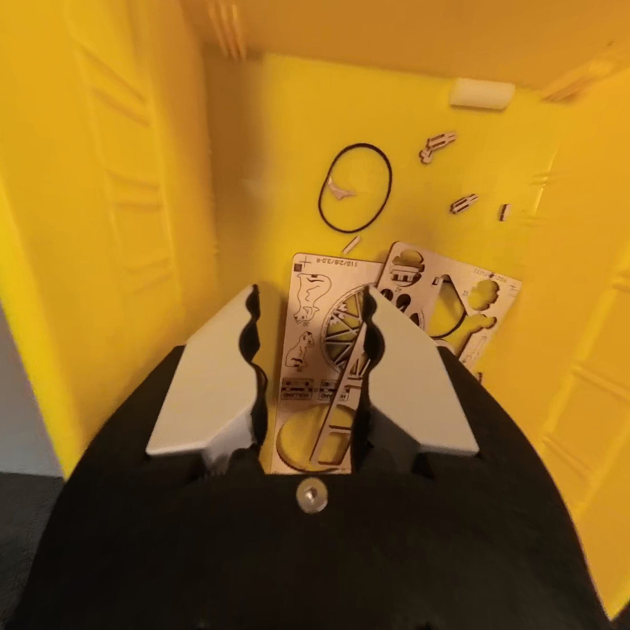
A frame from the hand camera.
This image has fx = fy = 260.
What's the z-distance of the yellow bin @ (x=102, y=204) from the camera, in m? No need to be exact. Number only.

0.06

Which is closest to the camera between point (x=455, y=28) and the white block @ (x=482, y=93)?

point (x=455, y=28)

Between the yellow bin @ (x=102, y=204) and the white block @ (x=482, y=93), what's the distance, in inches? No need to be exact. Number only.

7

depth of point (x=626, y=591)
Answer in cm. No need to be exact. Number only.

12

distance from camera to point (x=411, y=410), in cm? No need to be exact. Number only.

7

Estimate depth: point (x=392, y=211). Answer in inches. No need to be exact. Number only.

6

